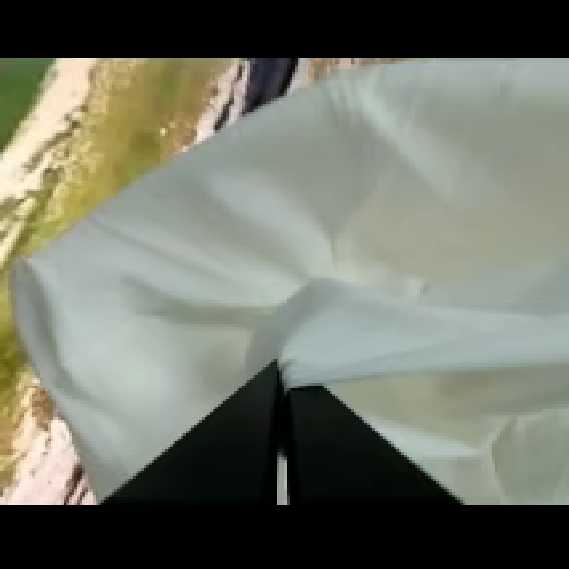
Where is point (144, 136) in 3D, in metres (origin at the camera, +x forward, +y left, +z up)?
(0.232, 0.051, 0.054)

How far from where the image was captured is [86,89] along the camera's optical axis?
0.723ft

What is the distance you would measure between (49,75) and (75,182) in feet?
0.119

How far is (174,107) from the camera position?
237 millimetres

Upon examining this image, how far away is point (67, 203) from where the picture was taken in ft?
0.715

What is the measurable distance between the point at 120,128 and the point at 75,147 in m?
0.018

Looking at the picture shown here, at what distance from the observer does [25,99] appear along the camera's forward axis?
210mm

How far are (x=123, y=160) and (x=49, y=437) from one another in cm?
10.0

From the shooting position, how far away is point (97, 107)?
0.223m

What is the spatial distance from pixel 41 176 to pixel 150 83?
5.3cm

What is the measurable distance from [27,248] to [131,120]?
0.193 ft

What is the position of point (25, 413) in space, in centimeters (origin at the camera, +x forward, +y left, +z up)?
(21.2, 8.7, -4.3)

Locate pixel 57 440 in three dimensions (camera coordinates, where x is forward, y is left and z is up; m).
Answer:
(0.217, 0.078, -0.054)

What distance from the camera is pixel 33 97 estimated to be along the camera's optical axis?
0.212m

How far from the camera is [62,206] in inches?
8.54

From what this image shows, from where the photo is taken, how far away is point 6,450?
0.688 ft

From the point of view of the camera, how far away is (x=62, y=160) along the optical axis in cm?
21.7
